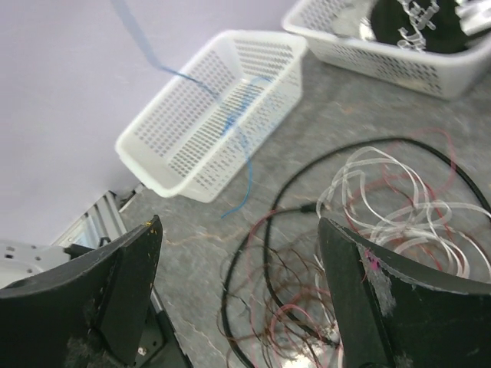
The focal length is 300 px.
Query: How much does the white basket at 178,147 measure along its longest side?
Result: About 353 millimeters.
